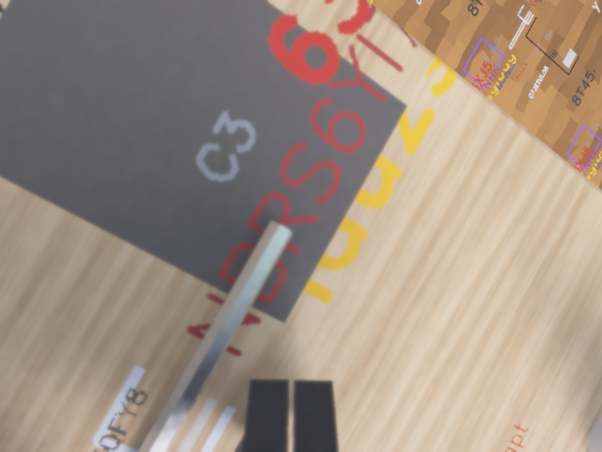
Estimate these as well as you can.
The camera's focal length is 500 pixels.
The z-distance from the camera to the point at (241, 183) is 11 centimeters.
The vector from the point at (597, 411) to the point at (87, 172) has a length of 16 centimeters.
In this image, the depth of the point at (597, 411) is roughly 16 centimeters.
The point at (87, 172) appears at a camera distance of 10 centimeters.
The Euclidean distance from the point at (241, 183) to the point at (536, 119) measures 113 centimeters.
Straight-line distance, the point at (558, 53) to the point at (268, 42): 117 centimeters.
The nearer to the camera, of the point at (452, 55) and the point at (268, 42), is the point at (268, 42).
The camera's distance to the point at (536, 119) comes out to 109 centimeters.
